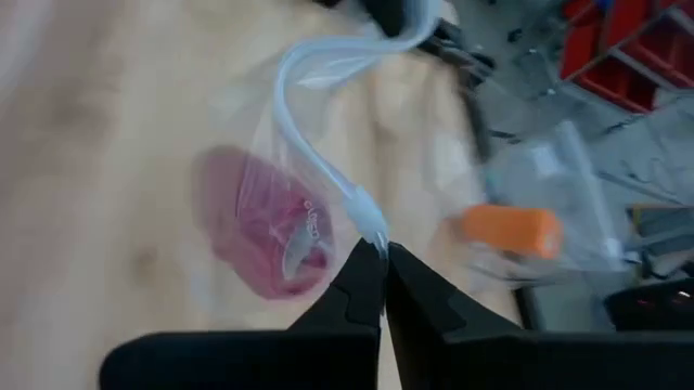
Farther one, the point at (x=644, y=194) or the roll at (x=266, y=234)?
The point at (x=644, y=194)
